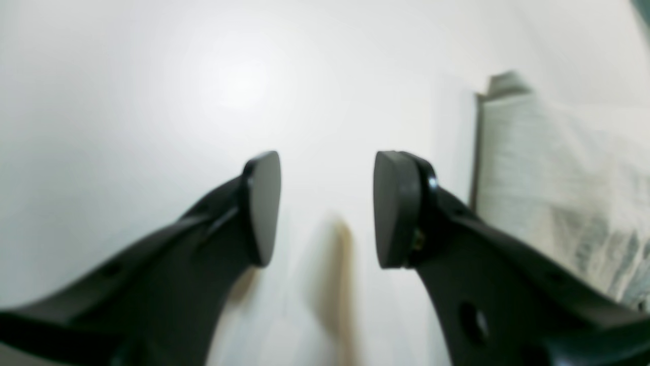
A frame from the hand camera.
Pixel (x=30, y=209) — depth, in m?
0.098 metres
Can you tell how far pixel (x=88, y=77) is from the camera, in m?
0.112 metres
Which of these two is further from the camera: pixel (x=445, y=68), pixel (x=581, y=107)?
pixel (x=581, y=107)
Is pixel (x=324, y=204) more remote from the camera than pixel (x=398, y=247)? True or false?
true
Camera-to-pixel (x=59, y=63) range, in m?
0.109 metres
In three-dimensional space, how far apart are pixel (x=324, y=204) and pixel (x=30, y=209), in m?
0.115 metres
